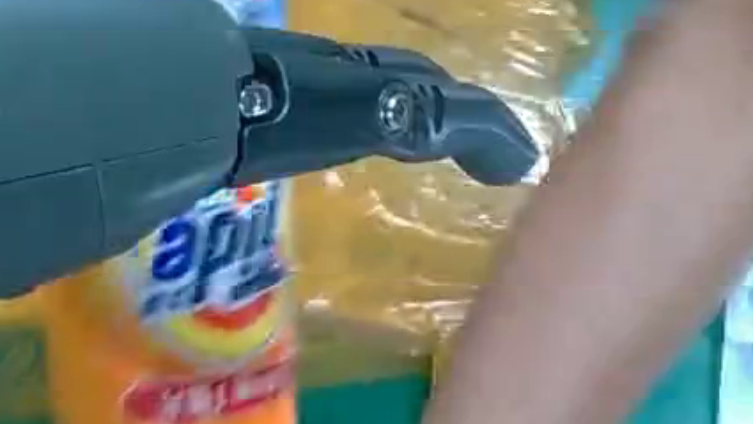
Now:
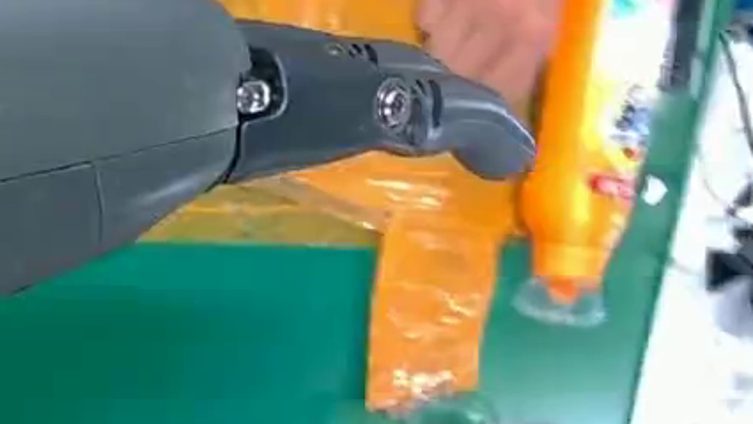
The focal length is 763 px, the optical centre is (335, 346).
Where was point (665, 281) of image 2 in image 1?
[725, 365]
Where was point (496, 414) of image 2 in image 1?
out of view
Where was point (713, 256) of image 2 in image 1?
out of view
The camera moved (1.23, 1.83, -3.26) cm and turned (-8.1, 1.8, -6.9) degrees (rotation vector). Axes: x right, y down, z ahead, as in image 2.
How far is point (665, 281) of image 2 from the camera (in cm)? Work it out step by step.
Match in image 1: (725, 365)
Lens distortion: small
Corrected for the turn = (725, 365) rotated by (8.1, -1.8, 6.9) degrees = (697, 302)
Parallax in x = 697 - 665 = 32 px
Pixels from centre = 697 - 335 = 362 px
Depth = (focal length * move right - pixels from centre * move ahead) / parallax = (763 * 1.23 - 362 * (-3.26)) / 32 = (938.49 - (-1180.12)) / 32 = 2118.61 / 32 = 66.2 cm
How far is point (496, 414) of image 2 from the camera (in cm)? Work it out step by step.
Match in image 1: out of view, so can't triangulate
Depth by eye ≈ 52.0 cm
